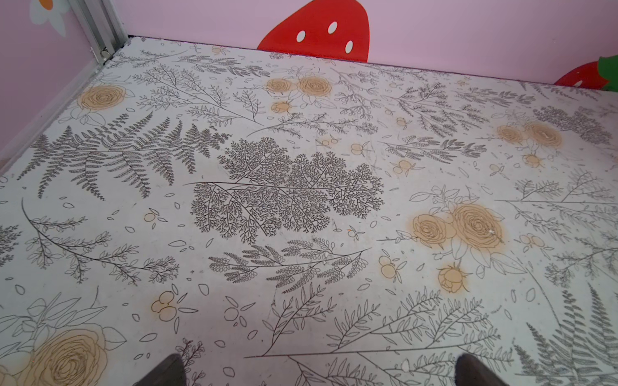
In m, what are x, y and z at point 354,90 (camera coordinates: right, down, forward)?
(0.055, -0.111, 0.330)

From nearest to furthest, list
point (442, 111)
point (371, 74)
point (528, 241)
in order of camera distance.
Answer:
point (528, 241) → point (442, 111) → point (371, 74)

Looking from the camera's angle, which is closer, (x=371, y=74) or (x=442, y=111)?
(x=442, y=111)

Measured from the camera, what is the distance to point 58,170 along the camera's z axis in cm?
23.2

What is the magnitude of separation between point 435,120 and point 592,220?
0.163 metres

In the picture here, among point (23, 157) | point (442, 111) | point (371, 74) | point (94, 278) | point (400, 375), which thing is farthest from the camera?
point (371, 74)

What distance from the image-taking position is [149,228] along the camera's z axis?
203 mm

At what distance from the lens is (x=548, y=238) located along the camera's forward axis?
0.212m

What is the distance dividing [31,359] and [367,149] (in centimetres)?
26.4

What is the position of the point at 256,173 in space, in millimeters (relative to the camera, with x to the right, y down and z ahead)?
(-44, -15, 240)

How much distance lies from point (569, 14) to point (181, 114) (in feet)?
1.583

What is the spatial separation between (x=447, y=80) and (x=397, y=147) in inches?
6.29

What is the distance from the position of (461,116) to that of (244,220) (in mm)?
262

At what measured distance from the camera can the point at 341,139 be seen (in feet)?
0.898

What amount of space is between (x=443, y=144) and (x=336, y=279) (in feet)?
0.592

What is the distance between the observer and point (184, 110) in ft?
0.946

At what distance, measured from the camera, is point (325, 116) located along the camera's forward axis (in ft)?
0.968

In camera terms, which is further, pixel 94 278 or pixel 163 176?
pixel 163 176

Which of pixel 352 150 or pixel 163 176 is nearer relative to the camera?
pixel 163 176

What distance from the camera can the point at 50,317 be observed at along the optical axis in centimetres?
16.3

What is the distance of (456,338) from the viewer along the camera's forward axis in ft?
0.532

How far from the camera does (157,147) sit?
9.96 inches

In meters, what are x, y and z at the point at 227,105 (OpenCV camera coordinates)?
(-0.083, -0.083, 0.296)
